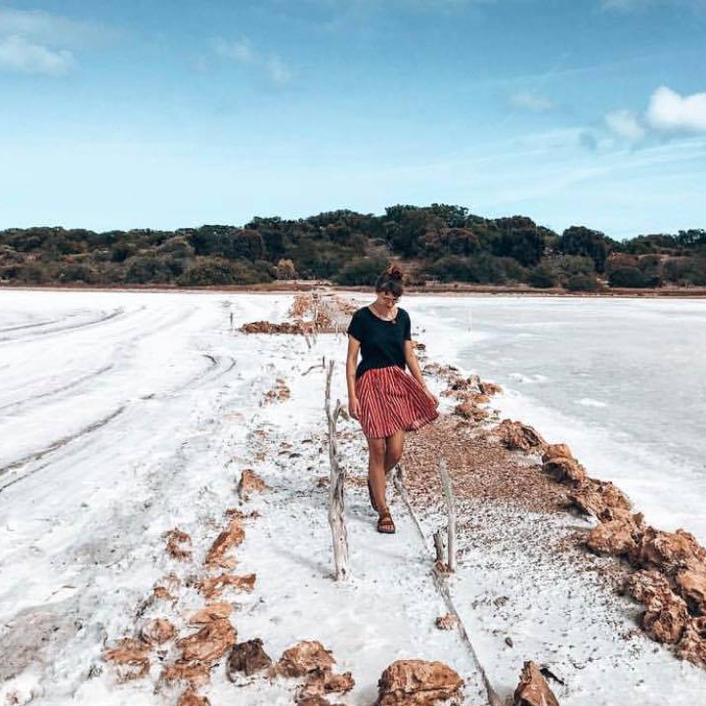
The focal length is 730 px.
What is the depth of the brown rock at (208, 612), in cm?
359.8
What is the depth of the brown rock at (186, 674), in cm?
309.6
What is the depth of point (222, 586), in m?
3.971
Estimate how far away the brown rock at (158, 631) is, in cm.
341.0
